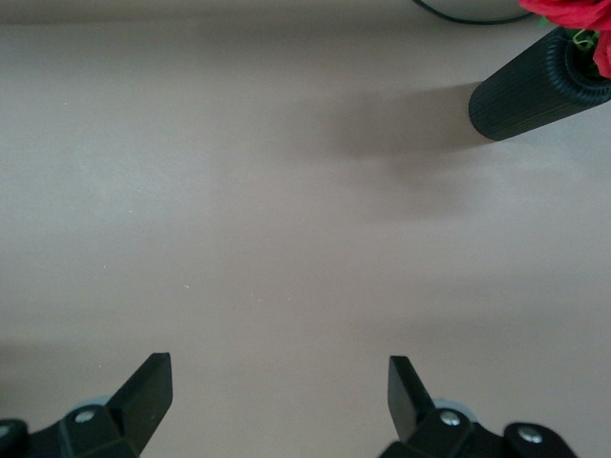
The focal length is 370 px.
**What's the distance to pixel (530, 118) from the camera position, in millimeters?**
The depth is 455 mm.

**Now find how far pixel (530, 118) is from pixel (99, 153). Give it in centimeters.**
Roughly 60.3 cm in a straight line.

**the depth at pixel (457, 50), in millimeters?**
About 556 mm.

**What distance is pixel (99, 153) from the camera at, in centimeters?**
55.9 cm or so.

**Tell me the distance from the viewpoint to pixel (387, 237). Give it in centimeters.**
About 57.0 cm.

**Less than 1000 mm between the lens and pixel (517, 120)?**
yes

